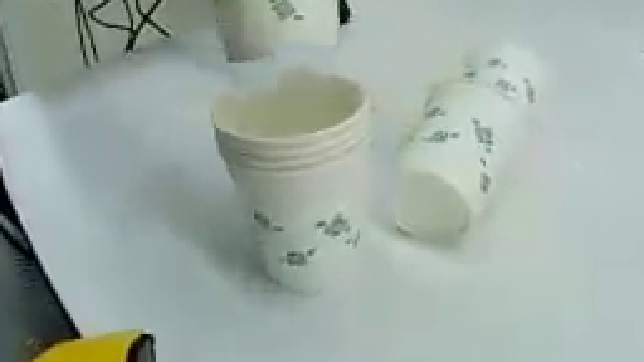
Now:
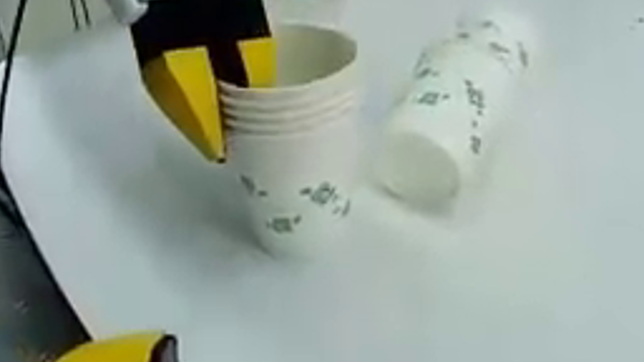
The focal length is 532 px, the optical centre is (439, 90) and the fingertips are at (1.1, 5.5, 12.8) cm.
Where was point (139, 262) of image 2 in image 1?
[151, 295]
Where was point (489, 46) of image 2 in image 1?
[496, 84]
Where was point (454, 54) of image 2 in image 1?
[461, 93]
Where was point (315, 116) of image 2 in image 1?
[325, 153]
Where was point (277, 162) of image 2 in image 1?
[290, 198]
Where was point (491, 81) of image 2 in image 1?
[499, 118]
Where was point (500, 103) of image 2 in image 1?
[509, 139]
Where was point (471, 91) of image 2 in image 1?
[479, 130]
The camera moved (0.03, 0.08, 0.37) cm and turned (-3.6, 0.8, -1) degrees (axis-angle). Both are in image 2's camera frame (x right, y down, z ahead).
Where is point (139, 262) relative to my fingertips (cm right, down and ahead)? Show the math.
Match in image 1: (151, 295)
Lens distortion: too large to triangulate
Estimated depth: about 24.2 cm
Right of the camera: about -16.1 cm
Down from the camera: about 9.3 cm
From the fingertips = (right, down, depth) - fingertips = (-16.1, 9.3, 24.2) - (1.1, 5.5, 12.8) = (-17.2, 3.8, 11.4) cm
If I closed now, would that point be between the fingertips? no
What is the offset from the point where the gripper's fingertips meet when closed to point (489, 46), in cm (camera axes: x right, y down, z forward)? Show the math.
Match in image 1: (496, 84)
Lens distortion: small
Without the rotation = (496, 84) rotated by (3.6, -0.8, 1) degrees = (489, 51)
Disparity in y = 51 - 46 = 5 px, too small to triangulate
Estimated depth: about 36.5 cm
Right of the camera = (x - centre x) * depth / focal length = (489 - 439) * 36.5 / 532 = 3.4 cm
Down from the camera = (y - centre y) * depth / focal length = (46 - 90) * 36.5 / 532 = -3.0 cm
From the fingertips = (right, down, depth) - fingertips = (3.4, -3.0, 36.5) - (1.1, 5.5, 12.8) = (2.3, -8.5, 23.7) cm
If I closed now, would that point be between the fingertips? no
